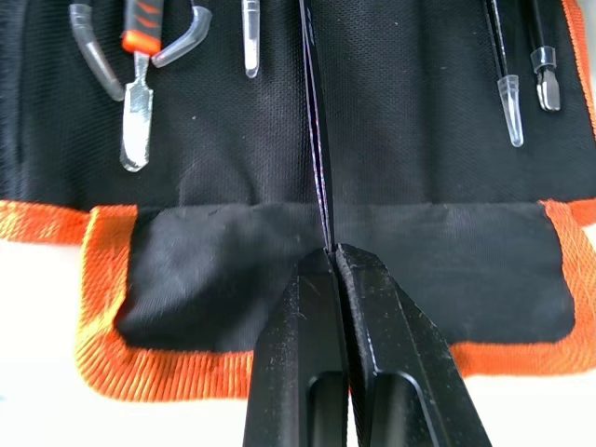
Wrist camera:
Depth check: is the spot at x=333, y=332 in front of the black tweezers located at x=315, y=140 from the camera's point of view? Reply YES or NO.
YES

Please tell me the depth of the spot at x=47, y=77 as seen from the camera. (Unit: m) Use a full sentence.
The distance from the camera to the spot at x=47, y=77 comes out to 0.09 meters.

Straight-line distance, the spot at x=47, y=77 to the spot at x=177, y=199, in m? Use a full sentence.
A straight line from the spot at x=47, y=77 to the spot at x=177, y=199 would be 0.04 meters long.

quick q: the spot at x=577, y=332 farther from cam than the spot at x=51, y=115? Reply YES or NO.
YES

